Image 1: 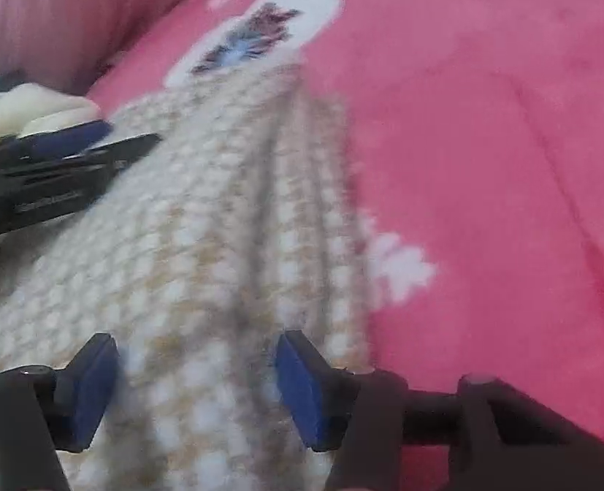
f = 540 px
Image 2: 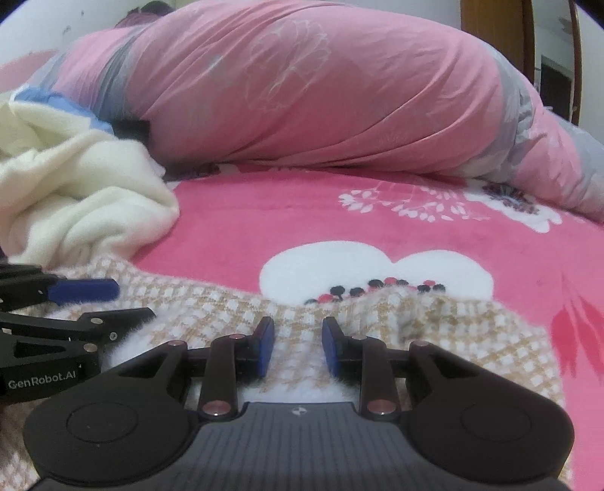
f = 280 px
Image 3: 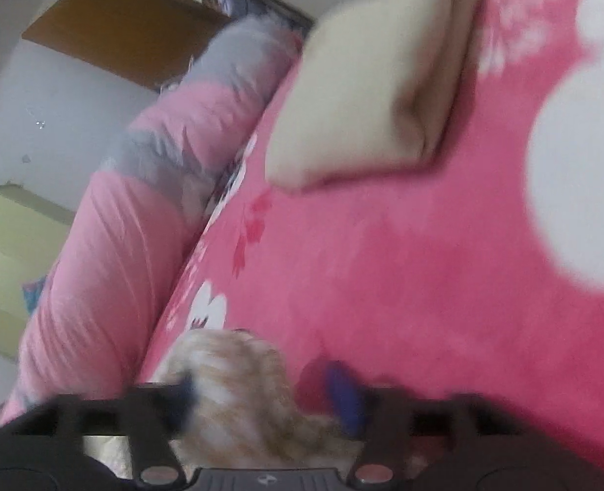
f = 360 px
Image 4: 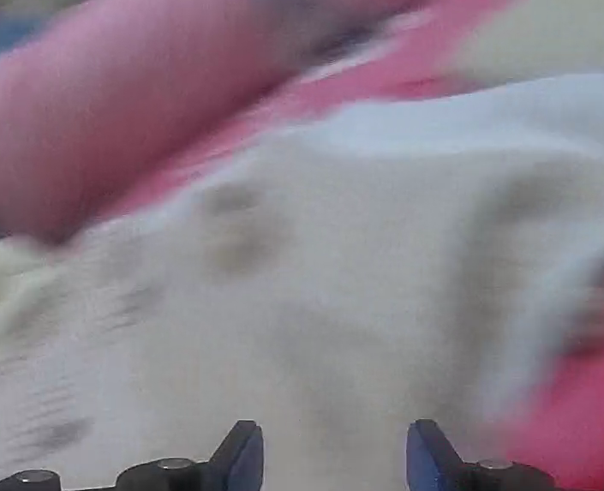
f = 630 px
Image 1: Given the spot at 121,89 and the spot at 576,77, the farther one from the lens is the spot at 121,89.
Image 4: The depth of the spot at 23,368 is 600 mm.
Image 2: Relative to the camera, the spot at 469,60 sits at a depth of 281 mm.
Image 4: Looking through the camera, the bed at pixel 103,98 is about 878 mm away.
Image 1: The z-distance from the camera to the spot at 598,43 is 234 mm.
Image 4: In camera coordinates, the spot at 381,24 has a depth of 997 mm.
